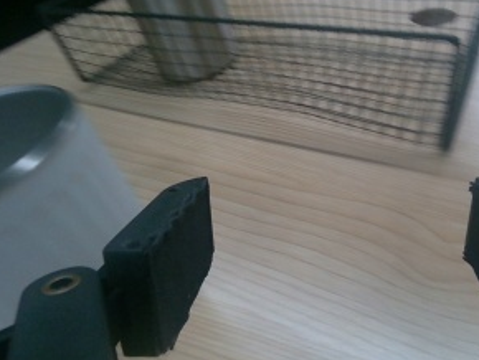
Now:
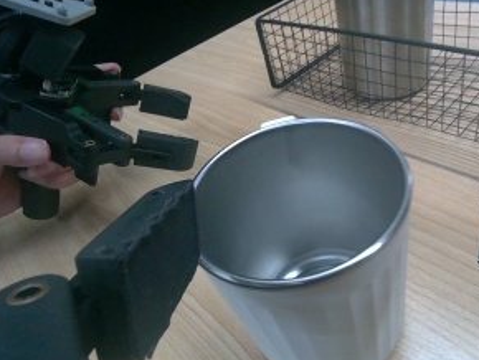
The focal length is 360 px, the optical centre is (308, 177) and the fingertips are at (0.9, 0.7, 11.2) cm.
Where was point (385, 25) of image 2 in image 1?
[173, 5]
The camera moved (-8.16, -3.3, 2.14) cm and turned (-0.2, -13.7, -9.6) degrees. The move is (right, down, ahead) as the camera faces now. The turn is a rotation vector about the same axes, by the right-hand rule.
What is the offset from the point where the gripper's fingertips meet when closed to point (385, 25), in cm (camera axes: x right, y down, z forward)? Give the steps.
In image 1: (173, 5)
Lens distortion: small
Without the rotation = (173, 5) rotated by (0.2, 13.7, 9.6) degrees = (293, 0)
Disparity in x = 293 - 385 = -92 px
Pixels from centre = 293 - 308 = -15 px
Depth = (focal length · move right - pixels from centre · move ahead) / disparity = (360 · (-8.16) - (-15) · 2.14) / (-92) = (-2937.6 - (-32.1)) / (-92) = -2905.5 / (-92) = 31.6 cm
Right of the camera ≈ 6.8 cm
Down from the camera ≈ -13.5 cm
From the fingertips = (right, down, depth) - fingertips = (6.8, -13.5, 31.6) - (0.9, 0.7, 11.2) = (5.9, -14.2, 20.4) cm
Between the fingers? no
